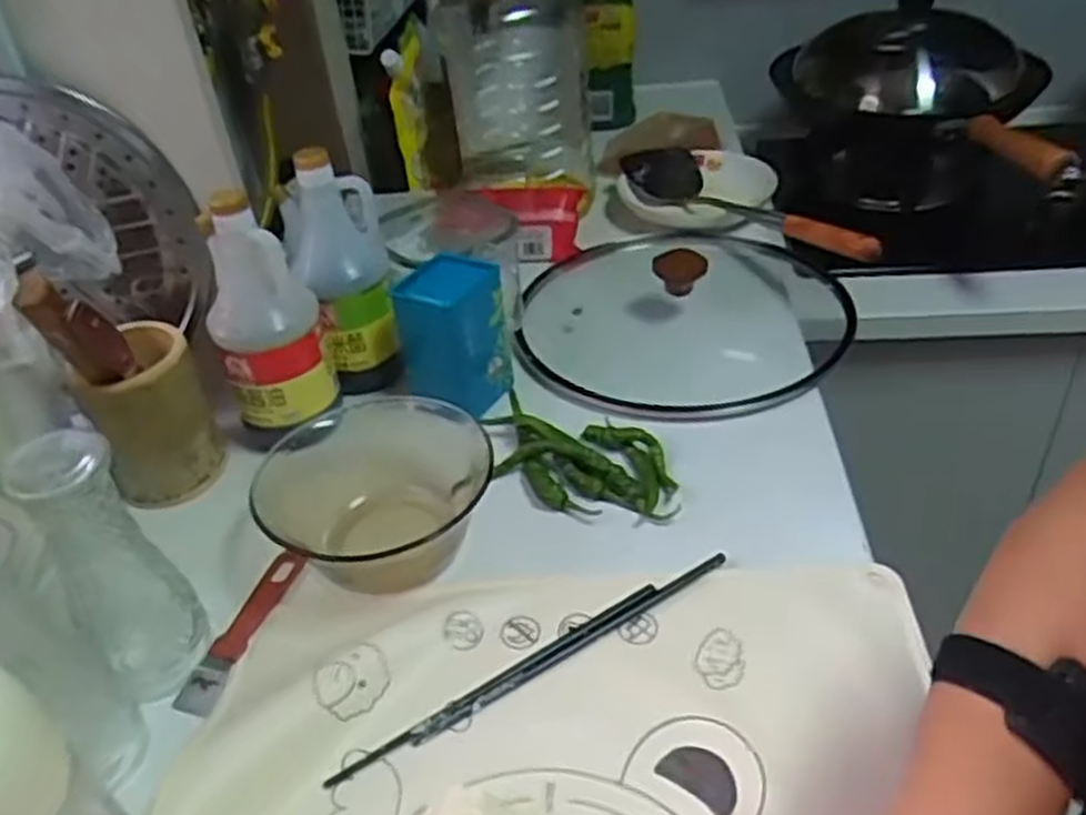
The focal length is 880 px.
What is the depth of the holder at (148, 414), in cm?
69.2
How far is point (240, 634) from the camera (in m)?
0.59
